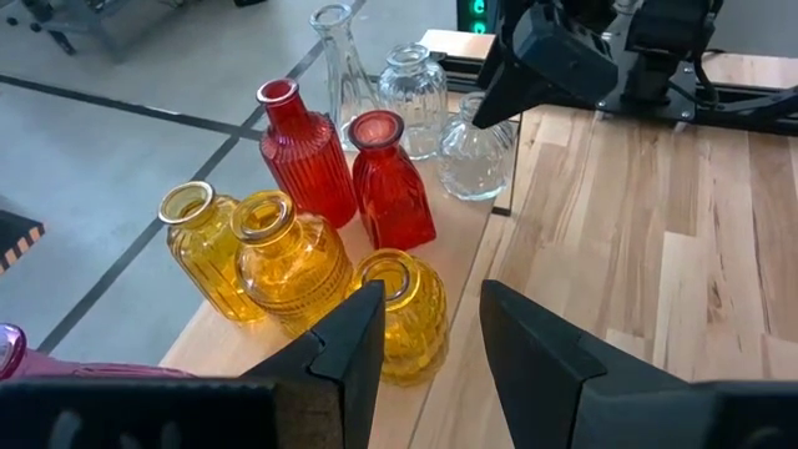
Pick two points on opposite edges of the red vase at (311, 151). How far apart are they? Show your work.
Physical span: about 5.4 cm
Endpoints: (269, 167), (338, 141)
Span in the image = sqrt((338 - 269)^2 + (167 - 141)^2) = 74 px
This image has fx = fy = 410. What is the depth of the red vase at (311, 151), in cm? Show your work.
Distance = focal length * physical span / span in the image = 410 * 5.4 / 74 = 29.9 cm
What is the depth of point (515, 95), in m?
0.269
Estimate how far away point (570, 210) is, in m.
0.512
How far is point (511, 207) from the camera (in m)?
0.528
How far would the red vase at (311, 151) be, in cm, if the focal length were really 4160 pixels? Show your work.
Distance = focal length * physical span / span in the image = 4160 * 5.4 / 74 = 303.6 cm
